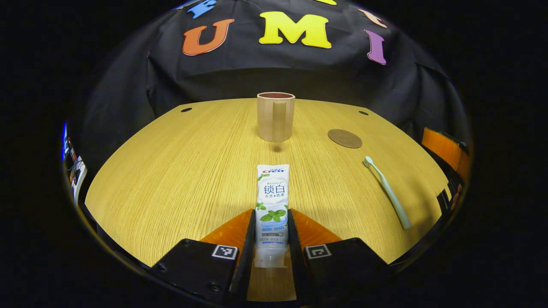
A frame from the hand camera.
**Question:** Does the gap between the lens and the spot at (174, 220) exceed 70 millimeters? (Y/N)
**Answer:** Y.

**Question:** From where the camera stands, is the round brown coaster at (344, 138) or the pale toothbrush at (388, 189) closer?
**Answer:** The pale toothbrush.

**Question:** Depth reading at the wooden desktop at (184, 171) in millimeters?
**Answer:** About 178 millimeters.

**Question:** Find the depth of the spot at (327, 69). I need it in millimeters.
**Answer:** About 466 millimeters.

